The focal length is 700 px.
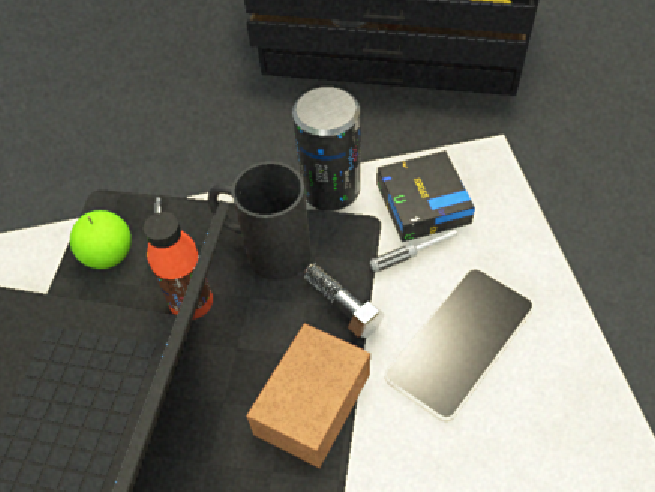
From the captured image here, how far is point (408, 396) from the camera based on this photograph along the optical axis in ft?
2.074

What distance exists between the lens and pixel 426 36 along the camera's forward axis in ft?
6.247

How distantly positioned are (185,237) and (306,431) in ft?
0.662

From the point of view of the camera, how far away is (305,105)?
0.689 metres

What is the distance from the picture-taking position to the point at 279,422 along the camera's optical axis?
57.8cm

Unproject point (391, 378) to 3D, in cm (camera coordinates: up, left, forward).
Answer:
(-12.4, -6.0, 64.1)

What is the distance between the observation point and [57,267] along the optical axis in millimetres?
740

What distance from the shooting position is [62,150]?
2.131 meters

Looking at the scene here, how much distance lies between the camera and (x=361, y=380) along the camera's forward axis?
62.4 centimetres

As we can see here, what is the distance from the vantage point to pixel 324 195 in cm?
74.3

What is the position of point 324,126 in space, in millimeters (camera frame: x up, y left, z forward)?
(113, 3, 672)

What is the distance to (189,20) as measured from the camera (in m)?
2.467

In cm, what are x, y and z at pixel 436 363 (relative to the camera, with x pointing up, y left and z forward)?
(-11.1, -10.3, 64.8)

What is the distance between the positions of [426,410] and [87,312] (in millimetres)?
344
